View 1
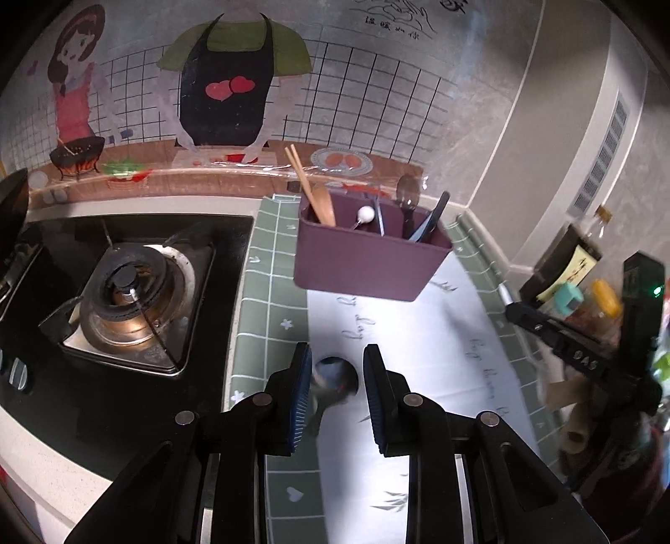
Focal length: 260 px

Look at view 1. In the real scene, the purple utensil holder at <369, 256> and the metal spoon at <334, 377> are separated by 14.1 cm, point to point.
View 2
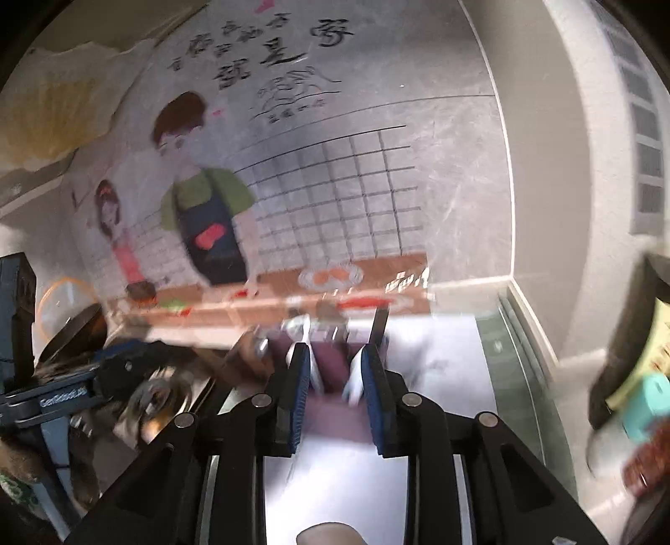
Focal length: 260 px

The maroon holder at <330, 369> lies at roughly 29.1 cm from the camera.
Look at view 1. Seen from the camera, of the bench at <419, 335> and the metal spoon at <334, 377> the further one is the bench.
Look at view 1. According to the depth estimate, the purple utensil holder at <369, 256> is 29.5 cm from the camera.
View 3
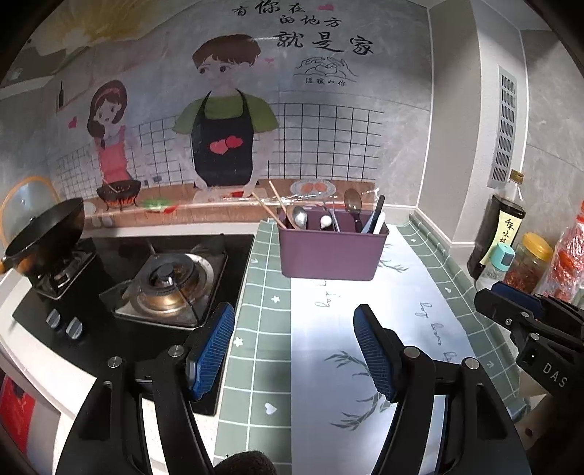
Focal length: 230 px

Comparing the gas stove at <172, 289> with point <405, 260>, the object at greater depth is point <405, 260>.
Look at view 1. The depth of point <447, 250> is 28.9 cm.
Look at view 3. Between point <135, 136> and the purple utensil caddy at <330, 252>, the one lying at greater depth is point <135, 136>.
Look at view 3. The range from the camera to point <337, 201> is 59.1 cm.
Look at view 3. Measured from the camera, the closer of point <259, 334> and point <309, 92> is point <259, 334>.
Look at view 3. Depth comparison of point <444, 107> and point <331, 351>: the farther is point <444, 107>.
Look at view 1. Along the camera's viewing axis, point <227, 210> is 42.0 cm out.
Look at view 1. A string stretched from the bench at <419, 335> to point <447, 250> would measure 11.7 cm.
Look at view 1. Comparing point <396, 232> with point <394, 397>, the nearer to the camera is point <394, 397>.
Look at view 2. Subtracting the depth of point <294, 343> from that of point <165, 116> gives 5.1 cm.
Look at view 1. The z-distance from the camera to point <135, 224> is 34.6 cm.
